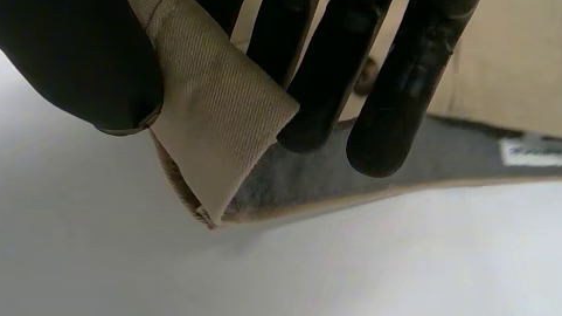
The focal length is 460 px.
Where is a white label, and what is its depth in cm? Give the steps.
Location: (538, 152)
Opposite edges: (540, 136), (540, 166)
Apparent span = 166 - 136 = 30 px
Real span: about 2.0 cm
Depth = focal length * real span / apparent span = 460 * 2.0 / 30 = 30.7 cm
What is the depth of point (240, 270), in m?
0.20
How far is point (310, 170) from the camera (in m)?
0.22
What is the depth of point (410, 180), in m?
0.25
